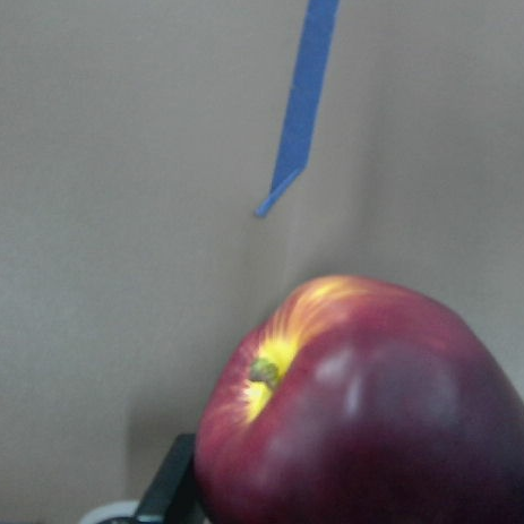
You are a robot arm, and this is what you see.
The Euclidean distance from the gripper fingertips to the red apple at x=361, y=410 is 53 mm.
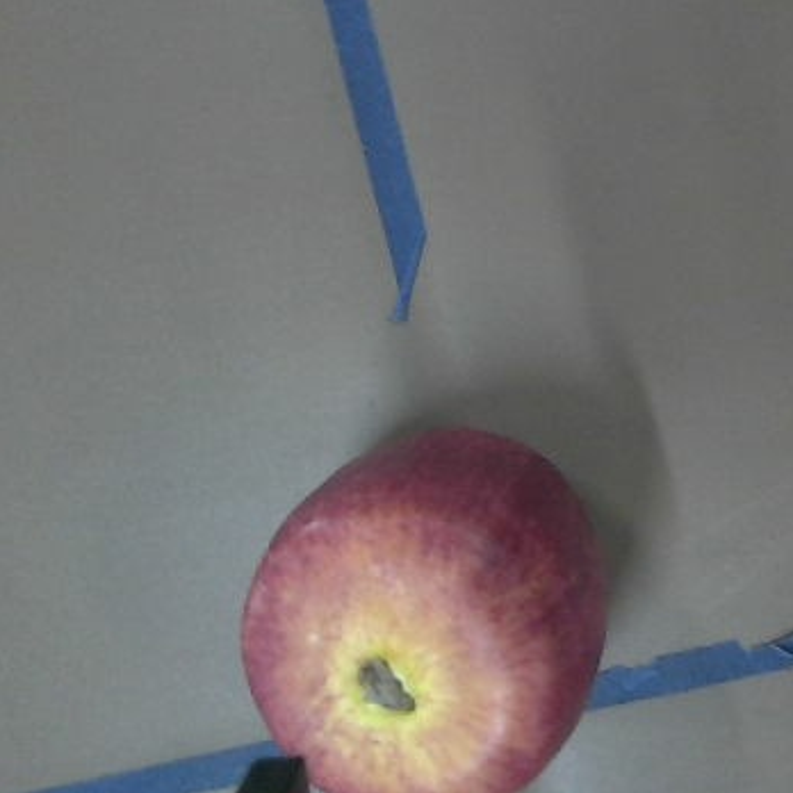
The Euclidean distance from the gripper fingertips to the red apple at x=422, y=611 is 52 mm.
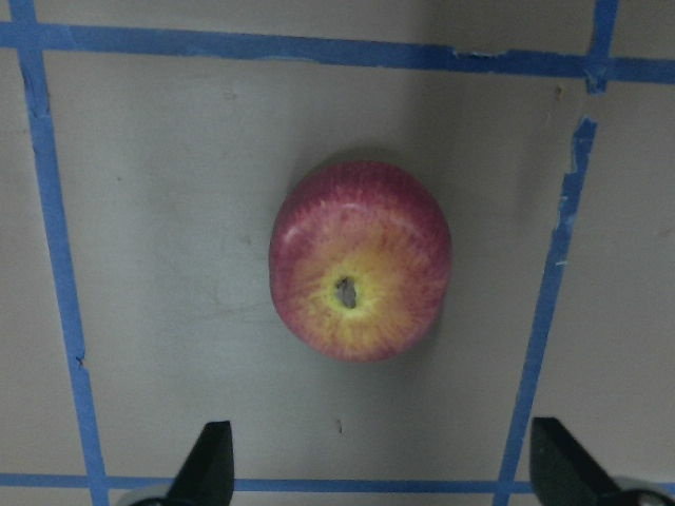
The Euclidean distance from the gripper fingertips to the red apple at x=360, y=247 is 62 mm.
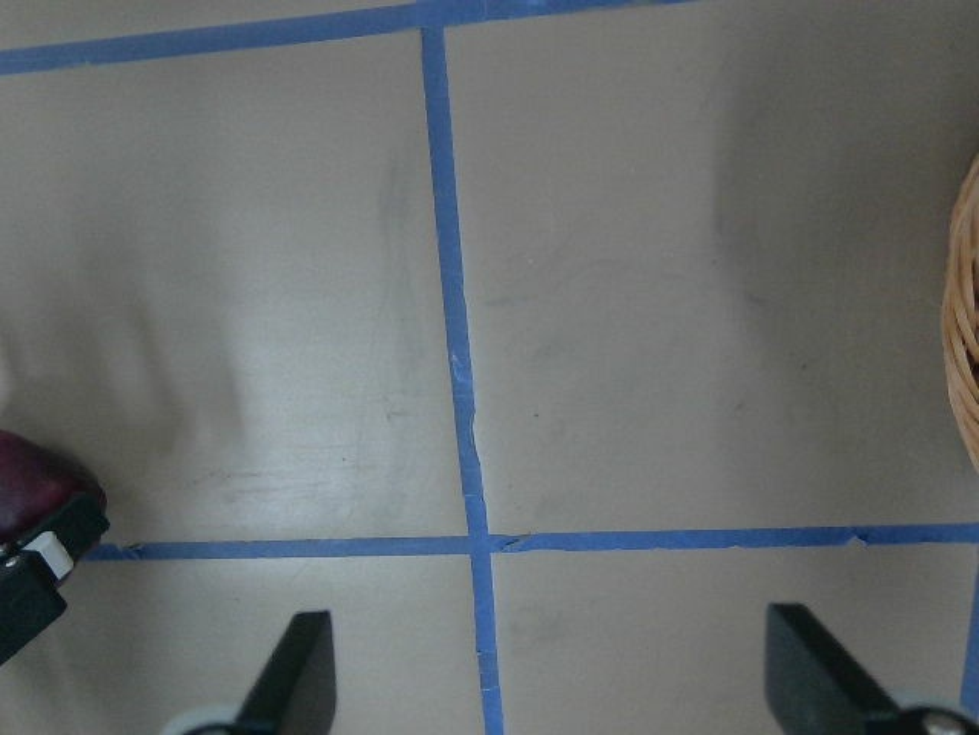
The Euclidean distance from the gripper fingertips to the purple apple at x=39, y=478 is 294 mm.
